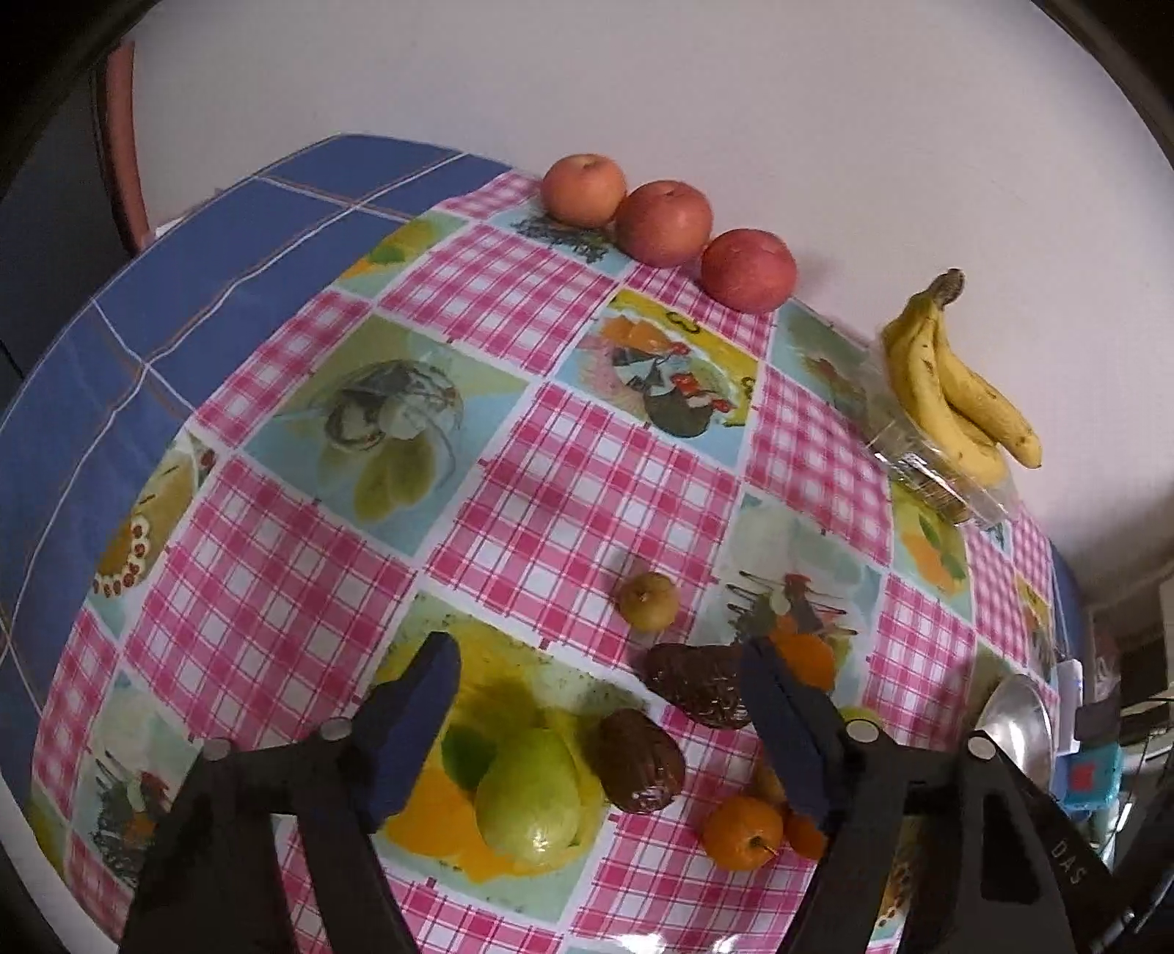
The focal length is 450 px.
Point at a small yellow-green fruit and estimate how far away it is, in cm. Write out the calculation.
Position in the image: (648, 601)
Endpoints: (618, 601), (679, 601)
Size in the image = 679 - 618 = 61 px
Real size ~ 2.6 cm
Depth = focal length * real size / size in the image = 450 * 2.6 / 61 = 19.2 cm
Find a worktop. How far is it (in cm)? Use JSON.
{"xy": [557, 470], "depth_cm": 22.1}
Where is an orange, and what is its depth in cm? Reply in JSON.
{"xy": [742, 834], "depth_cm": 14.5}
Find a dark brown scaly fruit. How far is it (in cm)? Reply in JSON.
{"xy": [644, 764], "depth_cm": 15.2}
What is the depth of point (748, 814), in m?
0.151
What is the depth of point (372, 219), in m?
0.272
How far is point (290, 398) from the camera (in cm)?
19.5
